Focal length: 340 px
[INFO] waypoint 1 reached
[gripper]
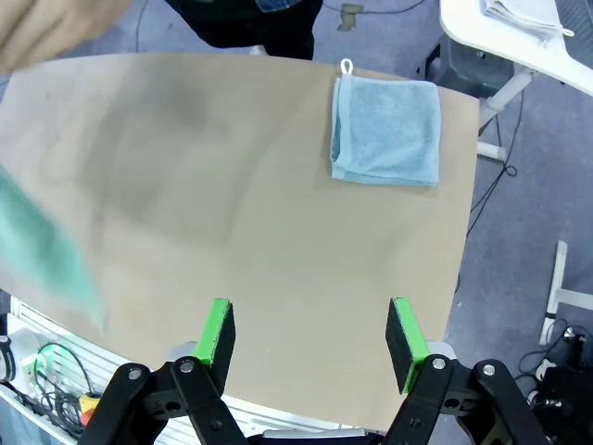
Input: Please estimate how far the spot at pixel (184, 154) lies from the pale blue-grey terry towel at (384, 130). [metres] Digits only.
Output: 0.342
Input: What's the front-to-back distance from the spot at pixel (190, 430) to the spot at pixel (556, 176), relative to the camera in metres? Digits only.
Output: 0.611
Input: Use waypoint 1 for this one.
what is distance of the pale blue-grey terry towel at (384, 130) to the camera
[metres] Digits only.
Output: 0.502
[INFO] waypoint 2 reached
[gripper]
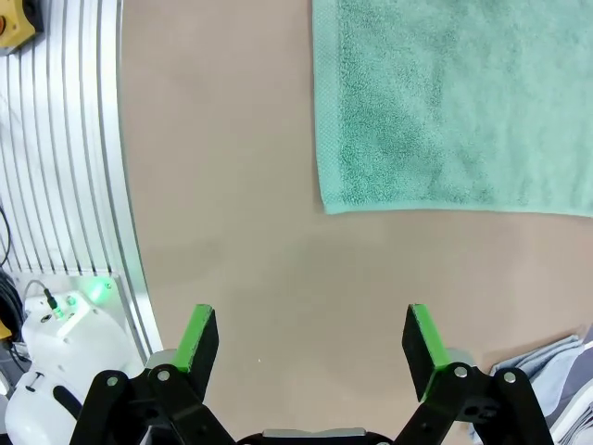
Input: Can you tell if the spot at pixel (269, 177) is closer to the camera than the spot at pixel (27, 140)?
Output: Yes
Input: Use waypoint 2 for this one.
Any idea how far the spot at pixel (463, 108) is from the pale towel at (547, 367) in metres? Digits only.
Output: 0.369
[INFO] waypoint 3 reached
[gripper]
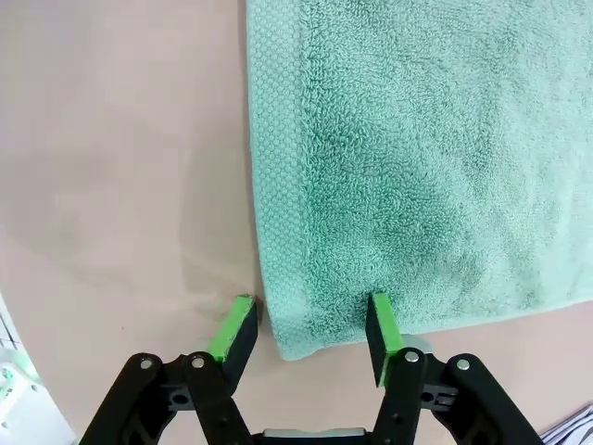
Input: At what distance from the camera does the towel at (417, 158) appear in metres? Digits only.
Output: 0.131
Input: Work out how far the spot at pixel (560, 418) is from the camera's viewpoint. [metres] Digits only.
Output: 0.251
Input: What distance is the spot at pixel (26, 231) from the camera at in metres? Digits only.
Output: 0.128
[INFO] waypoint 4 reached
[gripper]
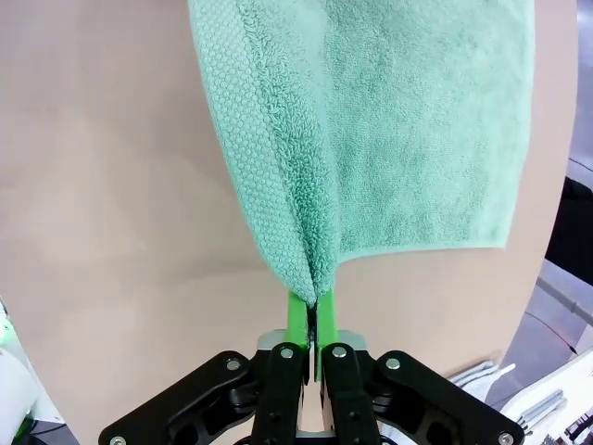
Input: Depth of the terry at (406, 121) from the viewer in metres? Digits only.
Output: 0.240
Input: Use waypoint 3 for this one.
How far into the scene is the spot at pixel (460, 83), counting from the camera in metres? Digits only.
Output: 0.121
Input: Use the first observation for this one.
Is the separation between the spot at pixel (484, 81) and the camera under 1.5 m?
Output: Yes
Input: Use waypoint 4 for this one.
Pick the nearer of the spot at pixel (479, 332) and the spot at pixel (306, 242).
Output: spot at pixel (306, 242)
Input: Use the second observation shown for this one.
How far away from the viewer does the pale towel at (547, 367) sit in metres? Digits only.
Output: 0.345
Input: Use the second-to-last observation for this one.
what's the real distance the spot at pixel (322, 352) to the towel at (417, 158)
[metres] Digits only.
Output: 0.105
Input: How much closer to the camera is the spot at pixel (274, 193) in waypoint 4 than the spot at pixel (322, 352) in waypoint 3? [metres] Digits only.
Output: 0.042
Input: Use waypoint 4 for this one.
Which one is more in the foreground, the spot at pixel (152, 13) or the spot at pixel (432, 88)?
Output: spot at pixel (152, 13)
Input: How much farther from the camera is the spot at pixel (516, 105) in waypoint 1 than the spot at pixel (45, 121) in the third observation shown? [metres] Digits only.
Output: 1.216
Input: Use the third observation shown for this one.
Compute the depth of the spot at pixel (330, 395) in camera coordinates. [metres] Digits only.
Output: 0.178
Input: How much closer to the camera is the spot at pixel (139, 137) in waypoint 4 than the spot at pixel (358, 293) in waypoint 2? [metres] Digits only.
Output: 0.104
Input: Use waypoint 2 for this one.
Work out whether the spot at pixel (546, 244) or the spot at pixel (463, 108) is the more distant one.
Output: spot at pixel (546, 244)
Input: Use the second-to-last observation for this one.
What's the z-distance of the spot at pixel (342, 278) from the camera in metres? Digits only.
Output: 0.148
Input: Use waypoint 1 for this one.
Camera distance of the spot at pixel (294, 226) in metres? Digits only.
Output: 0.531
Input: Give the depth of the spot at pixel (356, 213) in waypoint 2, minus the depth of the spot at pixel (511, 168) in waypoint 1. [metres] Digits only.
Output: -1.046
